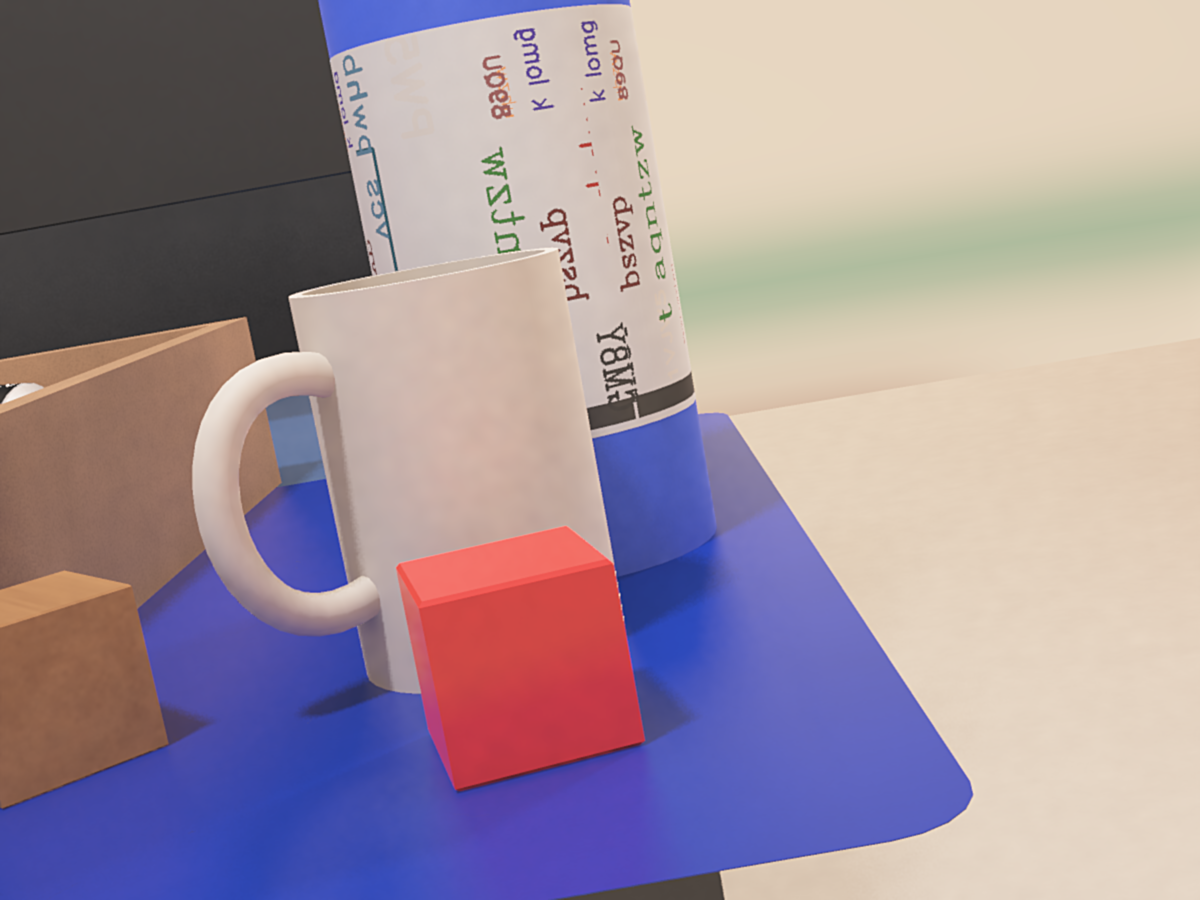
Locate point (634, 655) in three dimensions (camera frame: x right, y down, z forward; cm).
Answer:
(0.8, 4.8, 37.2)

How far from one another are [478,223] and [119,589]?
0.138 metres

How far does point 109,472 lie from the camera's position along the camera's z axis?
0.506 meters

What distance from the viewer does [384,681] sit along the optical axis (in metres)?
0.379

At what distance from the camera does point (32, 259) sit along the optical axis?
130.8cm

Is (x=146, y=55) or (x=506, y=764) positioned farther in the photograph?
(x=146, y=55)

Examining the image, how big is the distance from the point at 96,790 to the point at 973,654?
7.159ft

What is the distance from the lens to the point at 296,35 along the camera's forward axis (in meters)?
0.803

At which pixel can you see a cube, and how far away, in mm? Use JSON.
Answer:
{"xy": [520, 655], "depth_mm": 305}

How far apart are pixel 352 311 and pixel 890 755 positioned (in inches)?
6.04

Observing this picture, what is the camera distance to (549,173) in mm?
426

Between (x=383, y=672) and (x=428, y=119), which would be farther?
(x=428, y=119)

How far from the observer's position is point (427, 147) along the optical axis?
42.6 centimetres

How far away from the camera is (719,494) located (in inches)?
20.77

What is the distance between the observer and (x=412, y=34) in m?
0.420

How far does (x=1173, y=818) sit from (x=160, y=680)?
1582 mm

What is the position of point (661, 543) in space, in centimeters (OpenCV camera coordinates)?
(1.7, 2.6, 45.1)
